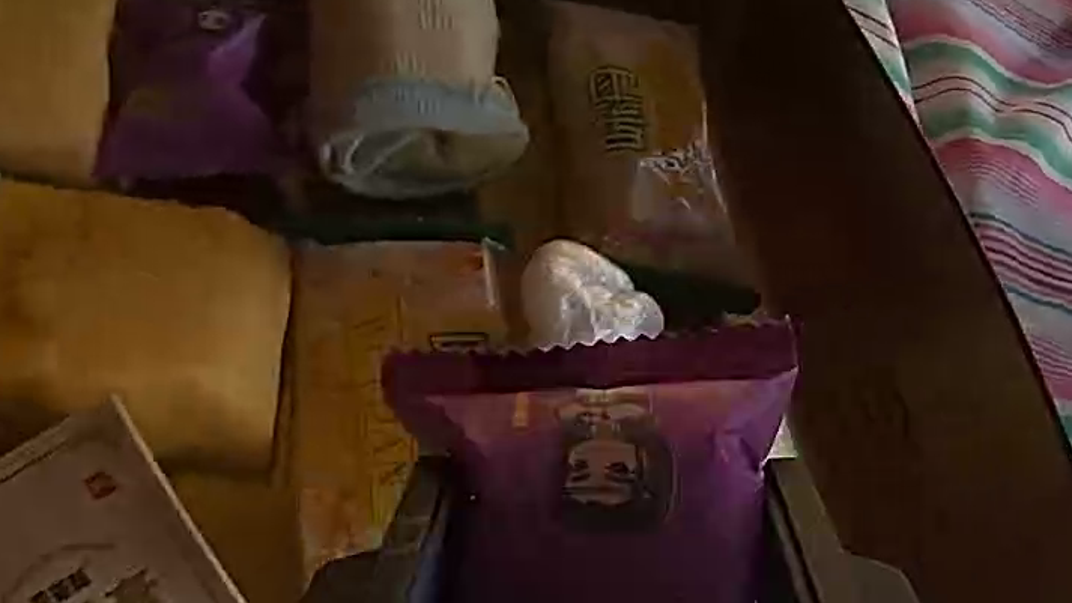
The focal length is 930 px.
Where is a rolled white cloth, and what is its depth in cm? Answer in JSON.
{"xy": [409, 66], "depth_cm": 22.8}
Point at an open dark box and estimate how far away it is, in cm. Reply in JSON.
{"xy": [913, 271], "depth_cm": 26.1}
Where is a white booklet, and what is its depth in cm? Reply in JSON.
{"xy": [78, 579], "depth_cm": 12.3}
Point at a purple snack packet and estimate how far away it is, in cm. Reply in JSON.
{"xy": [605, 527], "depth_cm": 10.6}
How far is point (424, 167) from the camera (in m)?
0.241
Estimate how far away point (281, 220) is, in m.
0.226
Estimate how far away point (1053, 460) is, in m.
0.211
